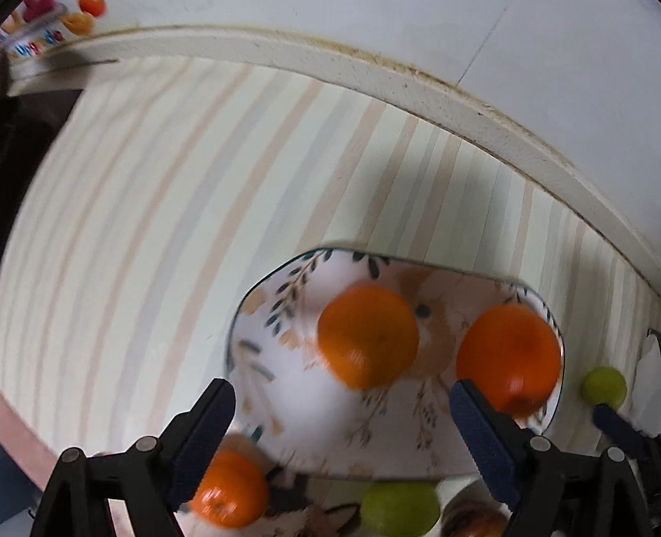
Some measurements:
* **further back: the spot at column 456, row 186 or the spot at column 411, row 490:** The spot at column 456, row 186.
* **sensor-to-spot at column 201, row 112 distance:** 245mm.
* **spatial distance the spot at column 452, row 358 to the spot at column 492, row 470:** 155mm.
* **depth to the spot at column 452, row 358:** 211mm.
